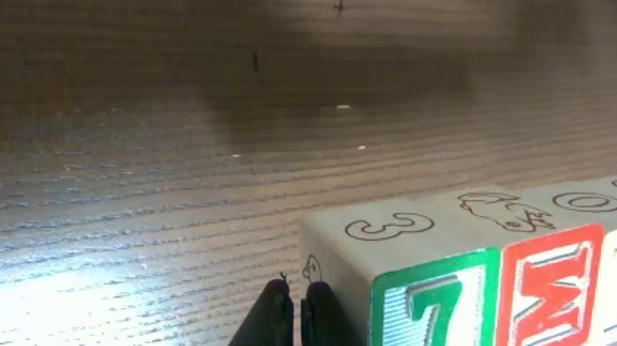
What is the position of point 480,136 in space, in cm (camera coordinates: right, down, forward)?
(7.8, -1.7, 21.6)

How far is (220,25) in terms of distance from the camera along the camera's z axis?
0.478 feet

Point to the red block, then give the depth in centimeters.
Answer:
[553,298], 10.3 centimeters

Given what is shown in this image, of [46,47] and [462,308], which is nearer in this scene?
[462,308]

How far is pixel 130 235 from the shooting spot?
14.3 centimetres

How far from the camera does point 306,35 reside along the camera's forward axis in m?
0.162

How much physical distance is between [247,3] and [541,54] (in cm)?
15.7

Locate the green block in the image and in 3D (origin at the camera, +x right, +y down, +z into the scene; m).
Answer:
(436, 320), at (0.023, 0.027, 0.089)

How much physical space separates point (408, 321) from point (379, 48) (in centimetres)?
11.9

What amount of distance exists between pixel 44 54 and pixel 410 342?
4.48 inches

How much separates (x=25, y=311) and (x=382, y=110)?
0.135 metres

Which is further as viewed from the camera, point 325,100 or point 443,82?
point 443,82

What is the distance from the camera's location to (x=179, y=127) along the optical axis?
0.476ft

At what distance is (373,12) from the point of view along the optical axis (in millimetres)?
175

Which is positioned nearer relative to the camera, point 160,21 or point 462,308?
point 462,308

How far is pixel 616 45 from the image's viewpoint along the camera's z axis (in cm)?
26.3

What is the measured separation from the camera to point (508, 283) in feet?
0.311

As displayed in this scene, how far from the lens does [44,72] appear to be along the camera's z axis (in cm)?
12.4

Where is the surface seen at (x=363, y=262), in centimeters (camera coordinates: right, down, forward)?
(1.0, 1.6, 8.5)
